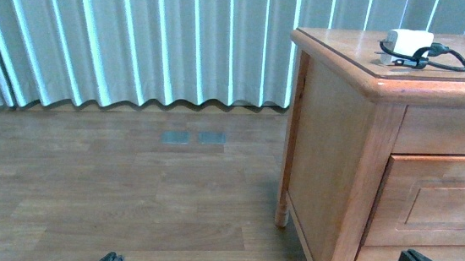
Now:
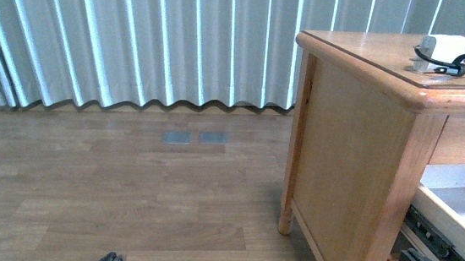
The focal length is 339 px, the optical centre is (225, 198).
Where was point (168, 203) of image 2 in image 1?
[167, 203]
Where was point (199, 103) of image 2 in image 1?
[198, 102]
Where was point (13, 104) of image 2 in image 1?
[10, 104]
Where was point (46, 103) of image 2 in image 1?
[44, 103]
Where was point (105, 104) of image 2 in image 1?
[103, 103]
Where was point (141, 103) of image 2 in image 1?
[140, 102]
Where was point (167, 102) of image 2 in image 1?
[166, 102]
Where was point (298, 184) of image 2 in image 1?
[296, 184]
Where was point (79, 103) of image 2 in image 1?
[78, 103]
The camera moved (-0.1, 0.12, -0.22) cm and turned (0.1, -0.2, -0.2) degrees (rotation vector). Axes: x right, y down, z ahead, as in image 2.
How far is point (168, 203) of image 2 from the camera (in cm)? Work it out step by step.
Same point in image 1: (167, 203)
Lens distortion: small
Without the rotation = (167, 203) rotated by (-0.1, 0.2, 0.2) degrees = (168, 203)
Shift in x = 168 - 168 = 0 px, too small to triangulate
Depth by eye ~ 110.7 cm
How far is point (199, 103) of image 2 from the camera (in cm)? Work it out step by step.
Same point in image 1: (198, 102)
Lens distortion: small
Without the rotation = (198, 102) rotated by (-0.1, 0.2, 0.2) degrees = (200, 103)
Shift in x = 200 - 199 = 1 px, too small to triangulate
Depth by eye ~ 190.6 cm
